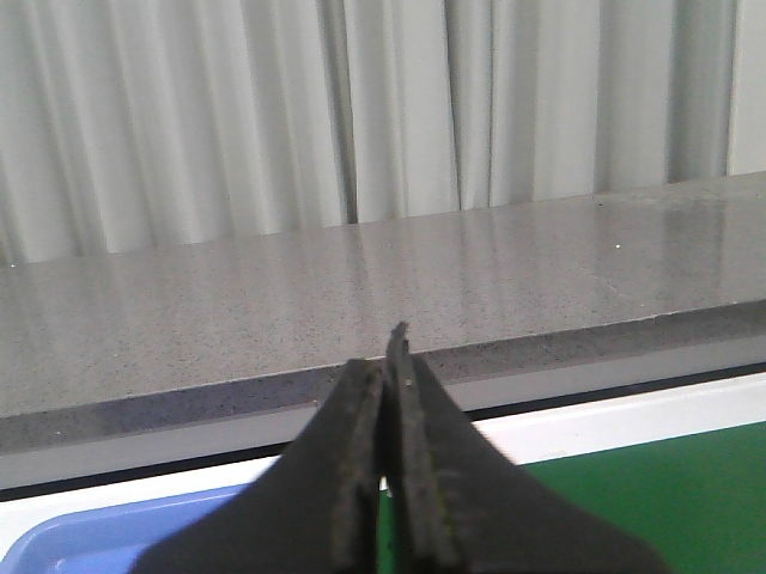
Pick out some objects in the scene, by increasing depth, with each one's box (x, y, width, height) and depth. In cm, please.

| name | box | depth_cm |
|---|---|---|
| green mat | [378, 423, 388, 151] | 41.4 |
| blue tray | [0, 486, 245, 88] | 51.4 |

